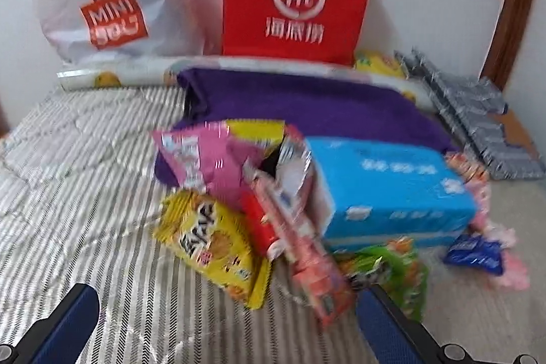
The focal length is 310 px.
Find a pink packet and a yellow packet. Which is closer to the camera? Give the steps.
Pink packet: pixel (199, 156), depth ≈ 21.4 cm
Yellow packet: pixel (209, 241), depth ≈ 18.9 cm
Depths: 18.9 < 21.4
Answer: yellow packet
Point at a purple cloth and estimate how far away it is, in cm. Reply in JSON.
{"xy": [310, 100], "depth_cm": 42.2}
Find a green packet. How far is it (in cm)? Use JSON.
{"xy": [390, 272], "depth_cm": 17.9}
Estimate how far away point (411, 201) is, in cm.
20.1
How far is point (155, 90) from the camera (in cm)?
43.2
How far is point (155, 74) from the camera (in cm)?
41.6
